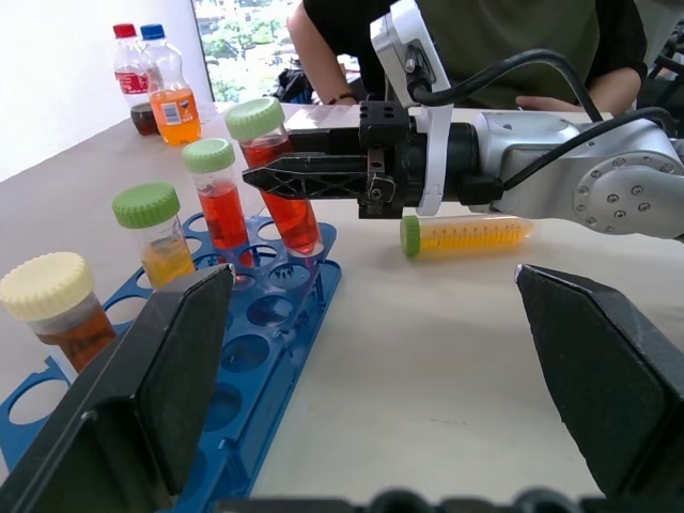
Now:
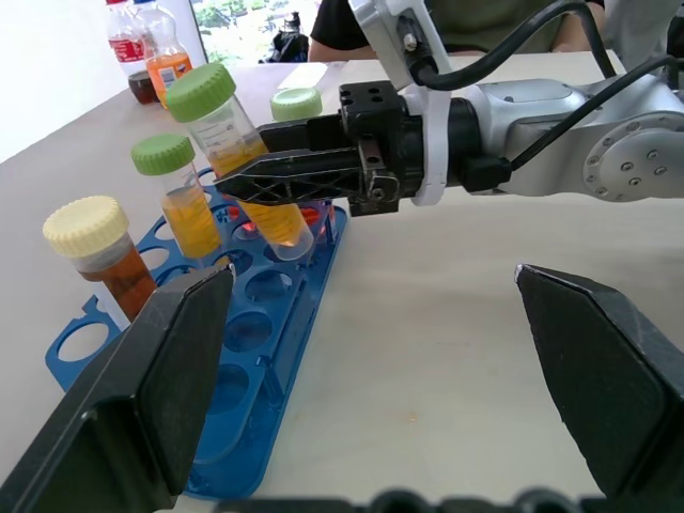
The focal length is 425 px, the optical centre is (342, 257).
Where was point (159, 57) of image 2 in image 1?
[163, 91]
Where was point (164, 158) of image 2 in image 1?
[148, 211]
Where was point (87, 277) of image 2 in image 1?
[43, 339]
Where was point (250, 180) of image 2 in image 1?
moved
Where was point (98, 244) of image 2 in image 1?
[62, 306]
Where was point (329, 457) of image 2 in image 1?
out of view
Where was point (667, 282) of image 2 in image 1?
hidden
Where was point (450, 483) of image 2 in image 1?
out of view
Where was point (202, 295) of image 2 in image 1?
on the gripper
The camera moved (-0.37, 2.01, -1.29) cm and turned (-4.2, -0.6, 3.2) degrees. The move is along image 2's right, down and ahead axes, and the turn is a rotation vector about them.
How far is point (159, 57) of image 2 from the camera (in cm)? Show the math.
Match in image 1: (163, 91)
Lens distortion: small
Corrected for the turn = (163, 91) rotated by (4.2, 0.6, -3.2) degrees = (153, 65)
Disparity in y = 65 − 57 = 8 px, too small to triangulate
Depth by eye ≈ 62.3 cm
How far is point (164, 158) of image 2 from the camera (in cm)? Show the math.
Match in image 1: (148, 211)
Lens distortion: small
Corrected for the turn = (148, 211) rotated by (4.2, 0.6, -3.2) degrees = (148, 190)
Disparity in y = 190 − 158 = 32 px
Pixels from centre = 190 − 257 = -67 px
Depth = (focal length × move down − pixels from centre × move ahead) ÷ disparity = (425 × 2.01 − (-67) × (-1.29)) ÷ 32 = (854.25 − 86.43) ÷ 32 = 767.82 ÷ 32 = 24.0 cm
